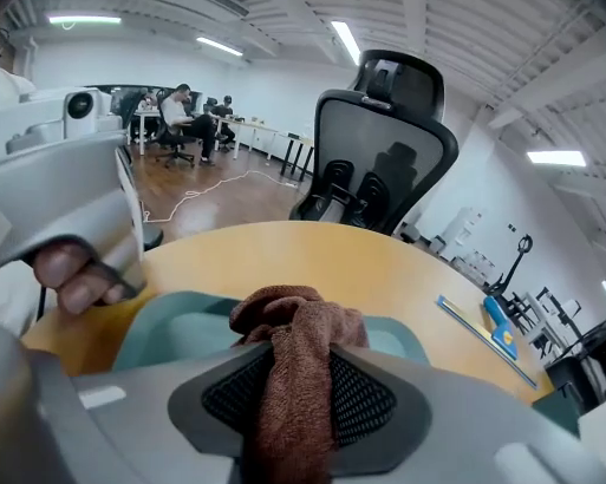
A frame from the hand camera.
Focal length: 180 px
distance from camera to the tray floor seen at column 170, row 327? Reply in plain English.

In camera coordinates, the tray floor seen at column 170, row 327 has a depth of 10.1 cm.

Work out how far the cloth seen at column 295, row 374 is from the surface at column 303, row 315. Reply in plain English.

The segment joining the cloth seen at column 295, row 374 and the surface at column 303, row 315 has a length of 3.4 cm.

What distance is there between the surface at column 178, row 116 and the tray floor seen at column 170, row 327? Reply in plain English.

The straight-line distance between the surface at column 178, row 116 and the tray floor seen at column 170, row 327 is 293.3 cm.

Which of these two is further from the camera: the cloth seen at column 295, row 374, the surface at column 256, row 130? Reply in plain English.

Depth comparison of the cloth seen at column 295, row 374 and the surface at column 256, row 130: the farther is the surface at column 256, row 130.

